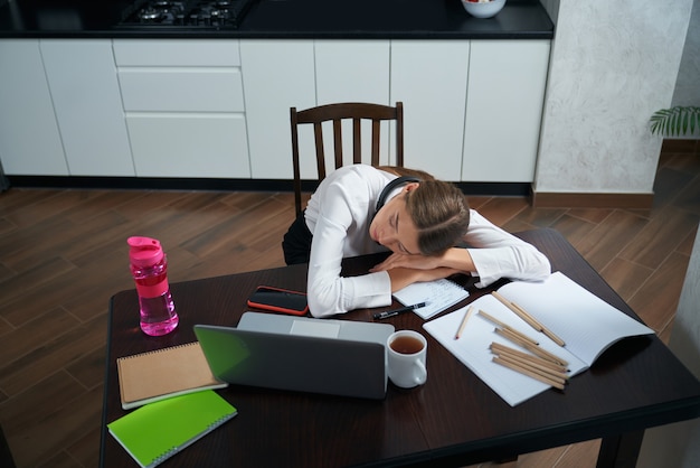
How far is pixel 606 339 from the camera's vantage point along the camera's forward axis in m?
1.50

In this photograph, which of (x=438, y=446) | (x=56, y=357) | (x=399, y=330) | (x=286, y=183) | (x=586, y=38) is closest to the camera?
(x=438, y=446)

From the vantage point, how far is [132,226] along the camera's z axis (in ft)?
11.6

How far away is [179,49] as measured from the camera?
3.42 metres

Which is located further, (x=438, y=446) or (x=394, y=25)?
(x=394, y=25)

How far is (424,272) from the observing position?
1.73 m

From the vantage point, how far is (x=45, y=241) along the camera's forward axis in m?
3.42

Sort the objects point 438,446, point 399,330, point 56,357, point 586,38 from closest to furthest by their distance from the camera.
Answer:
point 438,446 → point 399,330 → point 56,357 → point 586,38

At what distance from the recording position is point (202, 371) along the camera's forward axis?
1463 mm

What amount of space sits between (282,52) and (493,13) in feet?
3.58

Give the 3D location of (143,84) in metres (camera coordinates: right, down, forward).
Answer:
(-1.09, -0.79, 3.53)

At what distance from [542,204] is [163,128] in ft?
6.93

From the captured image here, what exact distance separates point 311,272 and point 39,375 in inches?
59.7

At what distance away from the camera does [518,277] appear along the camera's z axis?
1.75 metres

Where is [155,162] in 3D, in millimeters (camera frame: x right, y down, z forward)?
(-1092, -400, 3760)

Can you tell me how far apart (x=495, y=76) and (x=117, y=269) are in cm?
209

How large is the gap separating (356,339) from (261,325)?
0.90 feet

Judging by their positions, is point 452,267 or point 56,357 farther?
point 56,357

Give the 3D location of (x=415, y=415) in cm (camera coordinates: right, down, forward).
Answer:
(13, 37, 135)

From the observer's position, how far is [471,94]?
11.3 ft

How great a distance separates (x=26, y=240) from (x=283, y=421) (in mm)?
2612

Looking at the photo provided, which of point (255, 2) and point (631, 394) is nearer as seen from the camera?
point (631, 394)

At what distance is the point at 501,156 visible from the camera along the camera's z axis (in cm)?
361
